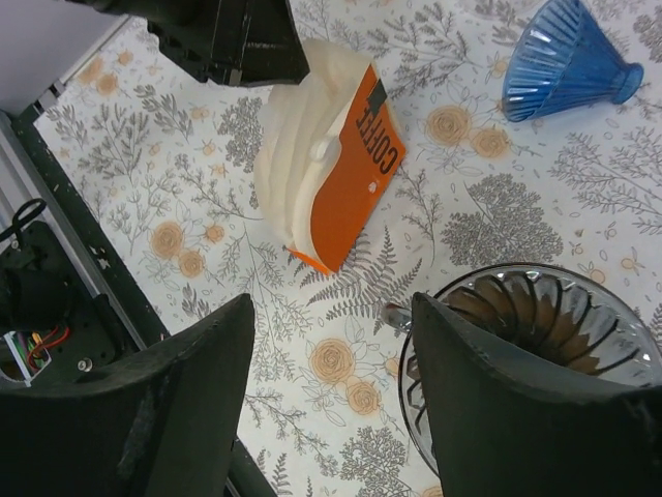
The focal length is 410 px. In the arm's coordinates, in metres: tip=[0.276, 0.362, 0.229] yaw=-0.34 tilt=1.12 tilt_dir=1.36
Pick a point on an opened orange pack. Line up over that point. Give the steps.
Opened orange pack: at (352, 176)
Where the gripper would land: (396, 329)
Gap right in the image ≈ -0.022 m
Gap up in the image ≈ 0.113 m
Image right, in the arm's axes = (cos(yaw), sin(yaw)) = (cos(-0.34), sin(-0.34)) = (0.943, -0.333)
Image up, in the arm's axes = (-sin(yaw), cos(yaw)) = (0.333, 0.943)
Move = gap right * image right + gap up * image up = -0.022 * (0.943, -0.333) + 0.113 * (0.333, 0.943) = (0.017, 0.114) m
Target = tip + move = (0.276, 0.362) + (0.017, 0.114) = (0.293, 0.476) m
Distance to move = sqrt(0.017^2 + 0.114^2) = 0.115 m
Lined up to begin with (within 0.02 m)? 0.115 >= 0.02, so no
